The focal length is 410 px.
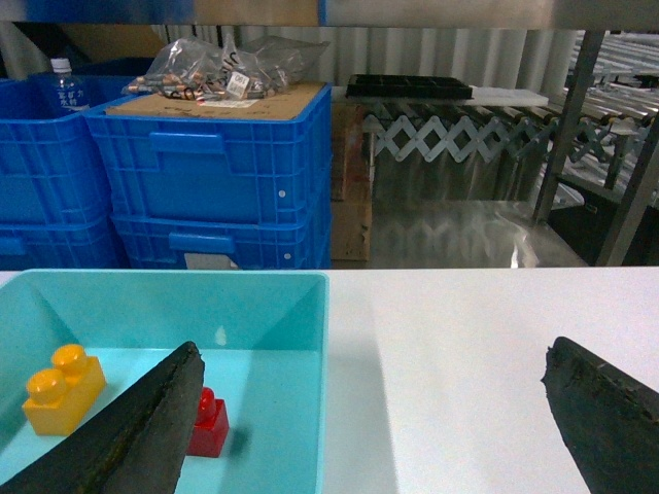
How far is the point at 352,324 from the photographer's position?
508 mm

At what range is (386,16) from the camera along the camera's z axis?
0.861 m

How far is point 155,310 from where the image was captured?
43.3 cm

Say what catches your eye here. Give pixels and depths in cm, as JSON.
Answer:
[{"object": "red block", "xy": [211, 426], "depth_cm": 32.8}, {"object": "folding lattice conveyor", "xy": [463, 135], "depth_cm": 149.5}, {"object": "shelf", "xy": [568, 124], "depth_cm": 121.2}]

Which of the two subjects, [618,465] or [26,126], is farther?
[26,126]

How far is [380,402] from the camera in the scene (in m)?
0.409

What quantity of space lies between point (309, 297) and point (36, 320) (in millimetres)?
277

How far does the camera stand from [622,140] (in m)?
1.489

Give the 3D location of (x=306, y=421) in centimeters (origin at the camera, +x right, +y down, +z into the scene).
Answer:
(-2.6, 15.1, 38.1)

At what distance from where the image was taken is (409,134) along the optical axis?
4.802 ft

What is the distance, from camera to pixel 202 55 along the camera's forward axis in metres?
0.757

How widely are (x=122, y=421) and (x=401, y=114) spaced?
1517mm

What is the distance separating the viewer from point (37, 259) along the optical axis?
65.4 cm

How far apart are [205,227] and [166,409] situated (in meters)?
0.591

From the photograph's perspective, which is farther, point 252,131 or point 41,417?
point 252,131

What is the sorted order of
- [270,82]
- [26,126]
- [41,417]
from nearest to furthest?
1. [41,417]
2. [26,126]
3. [270,82]

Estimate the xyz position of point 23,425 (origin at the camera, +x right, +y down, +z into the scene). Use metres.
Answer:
(-0.276, 0.149, 0.369)

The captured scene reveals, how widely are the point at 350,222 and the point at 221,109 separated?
0.483 m
